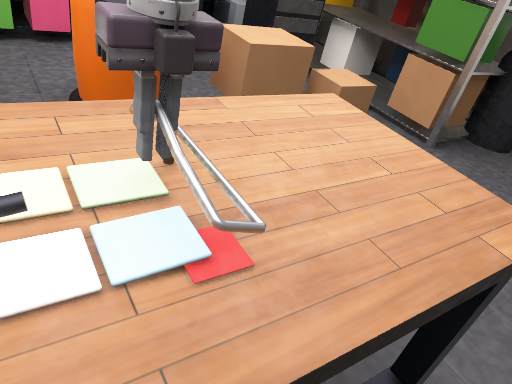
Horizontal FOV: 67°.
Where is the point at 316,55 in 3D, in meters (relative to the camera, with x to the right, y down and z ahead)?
(0.717, -1.618, 4.592)

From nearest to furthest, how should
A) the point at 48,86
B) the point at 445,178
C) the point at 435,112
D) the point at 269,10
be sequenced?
1. the point at 445,178
2. the point at 48,86
3. the point at 435,112
4. the point at 269,10

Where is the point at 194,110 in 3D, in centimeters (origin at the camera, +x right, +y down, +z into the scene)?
(-14.2, -18.8, 89.5)

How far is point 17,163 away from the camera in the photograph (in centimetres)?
60.2

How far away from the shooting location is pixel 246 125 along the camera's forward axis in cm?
88.6

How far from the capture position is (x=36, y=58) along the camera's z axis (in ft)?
9.646

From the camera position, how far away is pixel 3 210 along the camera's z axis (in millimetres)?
394

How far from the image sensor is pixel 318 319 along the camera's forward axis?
474mm

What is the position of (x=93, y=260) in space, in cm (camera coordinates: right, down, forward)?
(-20.0, 8.4, 47.7)

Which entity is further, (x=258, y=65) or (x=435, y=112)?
(x=435, y=112)

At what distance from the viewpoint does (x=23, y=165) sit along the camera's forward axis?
60.1 centimetres

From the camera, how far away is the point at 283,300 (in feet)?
1.599

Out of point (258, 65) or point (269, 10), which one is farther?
point (269, 10)

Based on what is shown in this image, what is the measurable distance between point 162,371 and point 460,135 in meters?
3.539

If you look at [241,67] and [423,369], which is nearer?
[423,369]

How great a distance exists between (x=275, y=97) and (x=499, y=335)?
1.372 m

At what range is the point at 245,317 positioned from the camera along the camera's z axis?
455 mm

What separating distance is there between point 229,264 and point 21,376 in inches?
9.87

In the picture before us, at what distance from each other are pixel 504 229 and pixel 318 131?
44.0 cm

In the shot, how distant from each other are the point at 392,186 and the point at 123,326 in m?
0.586

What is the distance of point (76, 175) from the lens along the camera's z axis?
1.951 ft

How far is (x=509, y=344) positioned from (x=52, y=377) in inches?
69.36

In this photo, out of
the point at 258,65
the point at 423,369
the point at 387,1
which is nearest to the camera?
the point at 423,369
